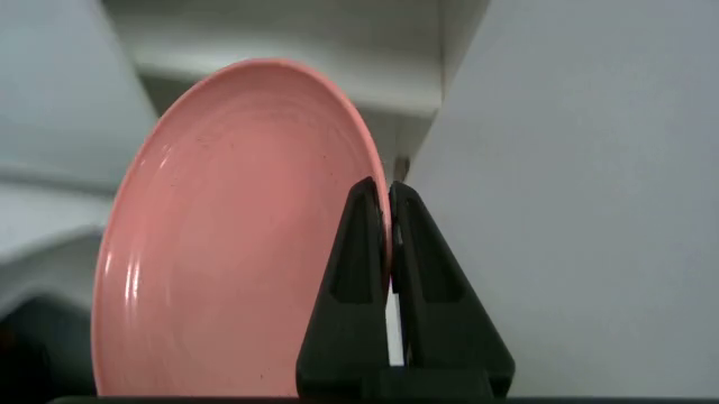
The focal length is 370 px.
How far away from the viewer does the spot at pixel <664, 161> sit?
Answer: The depth is 160 millimetres.
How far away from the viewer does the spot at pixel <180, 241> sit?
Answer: The depth is 186 millimetres.
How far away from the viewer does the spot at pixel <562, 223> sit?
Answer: The depth is 222 millimetres.
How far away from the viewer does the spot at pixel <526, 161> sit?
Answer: The depth is 257 millimetres.
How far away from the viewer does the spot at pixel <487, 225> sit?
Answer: The depth is 312 millimetres.
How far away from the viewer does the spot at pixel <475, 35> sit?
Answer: The depth is 331 millimetres.
